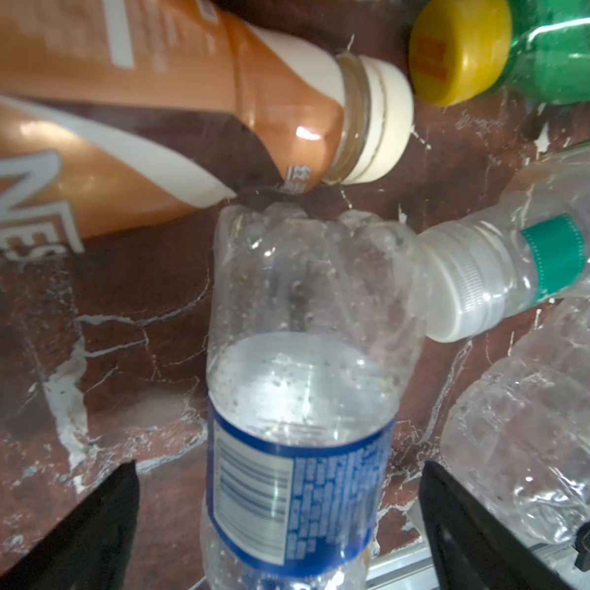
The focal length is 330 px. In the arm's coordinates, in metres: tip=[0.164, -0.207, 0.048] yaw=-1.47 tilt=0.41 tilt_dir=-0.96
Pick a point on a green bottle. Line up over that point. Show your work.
Green bottle: pixel (563, 50)
Spot straight below the gripper: (274, 485)
Error right in the image: about 0.098 m
Error up in the image: about 0.115 m
Image right, in the arm's axes = (cos(yaw), sin(yaw)) = (cos(-1.47), sin(-1.47)) = (0.101, -0.995)
Image up, in the arm's axes = (-sin(yaw), cos(yaw)) = (0.995, 0.101)
Move = error right * image right + error up * image up = 0.098 * (0.101, -0.995) + 0.115 * (0.995, 0.101) = (0.124, -0.086) m
Goal = tip + move = (0.164, -0.207) + (0.124, -0.086) = (0.288, -0.293) m
Distance to move = sqrt(0.124^2 + (-0.086)^2) = 0.151 m
Lined up to begin with (within 0.02 m)? 0.151 >= 0.02, so no
